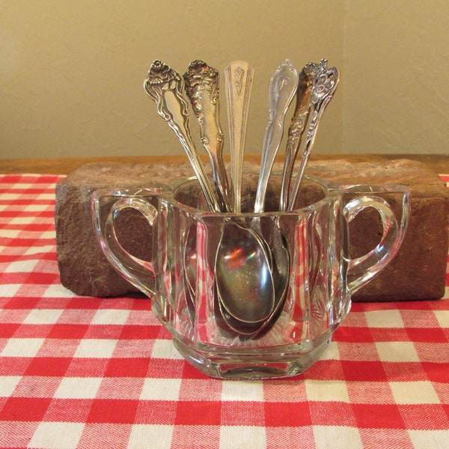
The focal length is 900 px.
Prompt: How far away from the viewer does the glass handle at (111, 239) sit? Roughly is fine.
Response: around 48 centimetres

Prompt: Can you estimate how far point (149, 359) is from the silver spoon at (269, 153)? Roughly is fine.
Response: around 13 centimetres

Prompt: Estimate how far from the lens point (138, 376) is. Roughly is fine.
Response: around 48 centimetres

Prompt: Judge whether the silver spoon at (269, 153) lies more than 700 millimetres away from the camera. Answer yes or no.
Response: no

